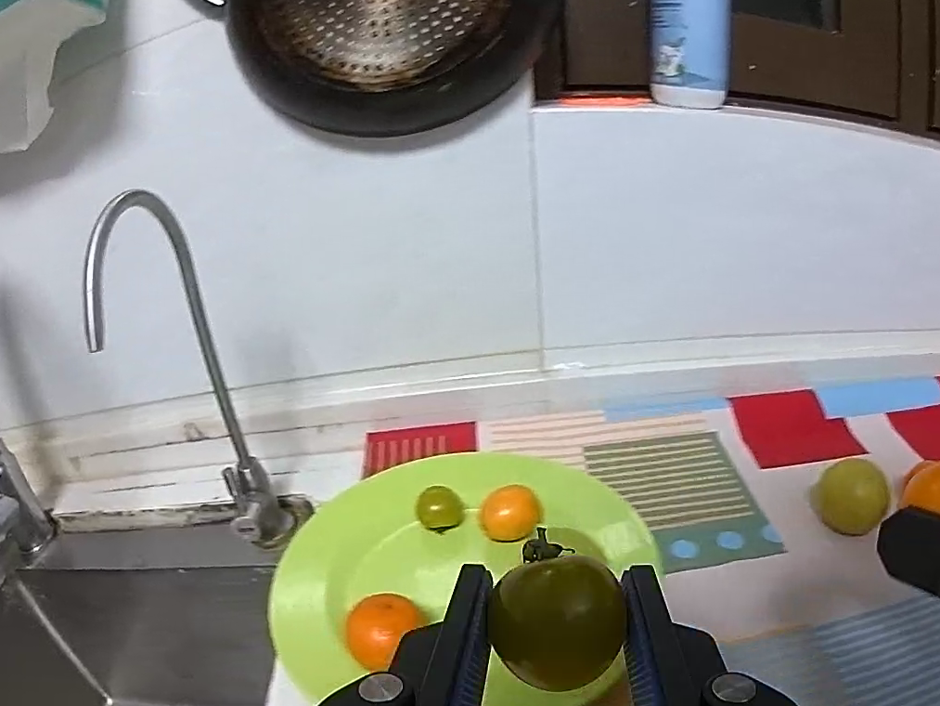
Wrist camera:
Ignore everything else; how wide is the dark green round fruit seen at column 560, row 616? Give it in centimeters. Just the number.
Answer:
2.7
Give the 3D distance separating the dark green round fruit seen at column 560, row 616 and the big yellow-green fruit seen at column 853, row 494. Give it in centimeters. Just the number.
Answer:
28.8
